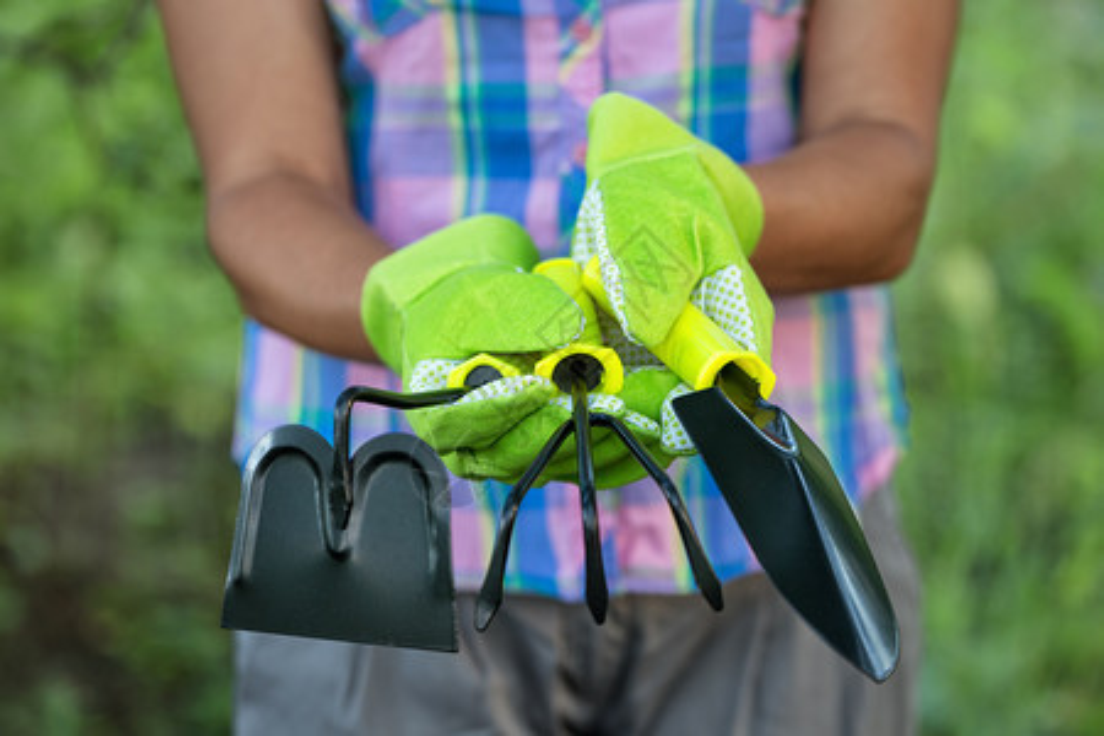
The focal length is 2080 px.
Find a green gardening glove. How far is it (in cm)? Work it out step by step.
Position in the image: (499, 322)
Endpoints: (403, 249), (607, 486)
Span in the image = √((607 − 403)² + (486 − 249)²) = 313 px
Actual span ≈ 14.5 cm
Distance = focal length × actual span ÷ span in the image = 2080 × 14.5 ÷ 313 = 96.4 cm
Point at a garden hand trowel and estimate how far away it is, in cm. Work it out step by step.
Position in the image: (781, 491)
Endpoints: (594, 261), (889, 673)
Span in the image = √((889 − 594)² + (673 − 261)²) = 507 px
Actual span ≈ 21.3 cm
Distance = focal length × actual span ÷ span in the image = 2080 × 21.3 ÷ 507 = 87.4 cm
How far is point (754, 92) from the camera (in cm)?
119.2
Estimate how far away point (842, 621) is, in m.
0.839
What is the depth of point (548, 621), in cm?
119.6
